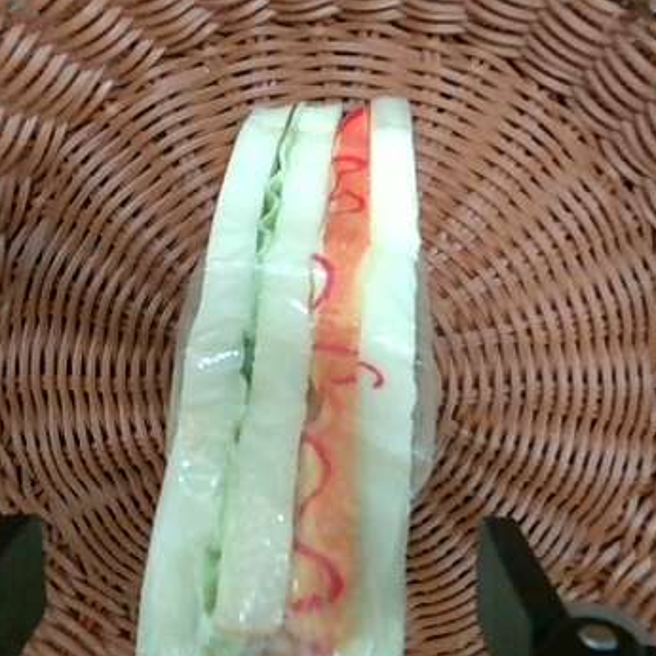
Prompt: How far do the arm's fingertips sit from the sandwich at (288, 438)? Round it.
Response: 3 cm.

